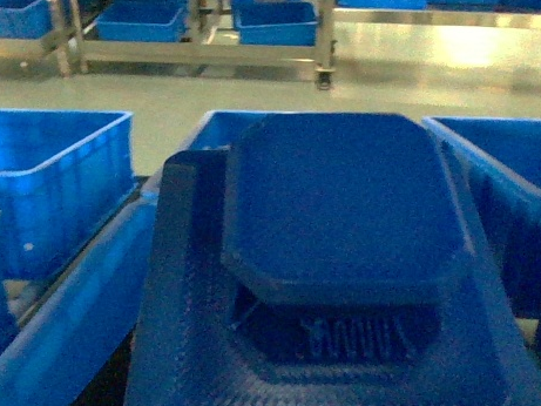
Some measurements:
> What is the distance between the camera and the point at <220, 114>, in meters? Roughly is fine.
0.95 m.
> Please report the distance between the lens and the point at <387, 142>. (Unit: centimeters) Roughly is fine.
7 cm.
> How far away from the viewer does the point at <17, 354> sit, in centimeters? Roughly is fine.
28 cm.
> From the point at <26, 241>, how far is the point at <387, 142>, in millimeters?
652 mm.
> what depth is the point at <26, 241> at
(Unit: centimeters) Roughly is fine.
62 cm.
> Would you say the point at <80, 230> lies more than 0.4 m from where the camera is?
Yes.
